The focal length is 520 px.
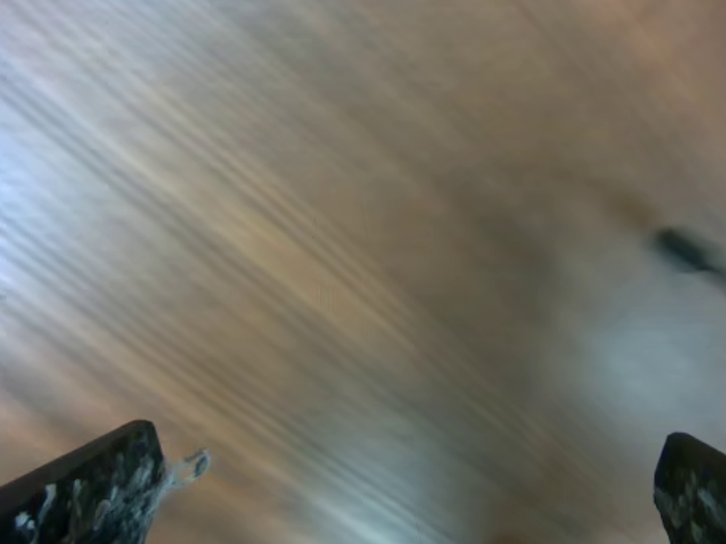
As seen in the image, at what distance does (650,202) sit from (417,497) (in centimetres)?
17.0

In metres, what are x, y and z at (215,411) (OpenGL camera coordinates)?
(-0.061, -0.058, -0.222)

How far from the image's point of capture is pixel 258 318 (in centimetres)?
21.0

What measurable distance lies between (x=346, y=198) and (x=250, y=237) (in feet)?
0.127

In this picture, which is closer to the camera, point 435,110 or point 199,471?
point 435,110

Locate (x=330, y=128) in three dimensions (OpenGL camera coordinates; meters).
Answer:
(-0.011, 0.052, -0.187)

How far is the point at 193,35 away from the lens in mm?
175

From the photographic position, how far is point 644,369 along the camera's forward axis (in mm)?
229

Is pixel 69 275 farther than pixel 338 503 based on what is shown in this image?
No

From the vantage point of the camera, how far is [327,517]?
0.245m

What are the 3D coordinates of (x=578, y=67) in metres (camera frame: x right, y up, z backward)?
(0.080, 0.076, -0.184)

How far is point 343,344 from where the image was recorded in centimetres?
21.5

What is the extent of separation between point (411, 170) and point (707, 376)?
0.177 m

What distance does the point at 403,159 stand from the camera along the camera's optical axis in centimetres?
19.2

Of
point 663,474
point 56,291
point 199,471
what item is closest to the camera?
point 663,474

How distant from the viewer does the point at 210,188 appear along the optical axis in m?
0.192

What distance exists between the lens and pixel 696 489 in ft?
0.252

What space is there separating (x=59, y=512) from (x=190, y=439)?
161 mm

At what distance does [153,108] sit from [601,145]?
164 mm

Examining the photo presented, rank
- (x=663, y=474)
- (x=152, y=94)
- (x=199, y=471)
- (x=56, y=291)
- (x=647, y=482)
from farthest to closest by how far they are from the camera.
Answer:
(x=647, y=482)
(x=199, y=471)
(x=56, y=291)
(x=152, y=94)
(x=663, y=474)

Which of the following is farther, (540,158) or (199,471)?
(199,471)

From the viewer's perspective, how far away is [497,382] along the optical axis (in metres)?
0.226

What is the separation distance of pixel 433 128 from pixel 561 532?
216 millimetres
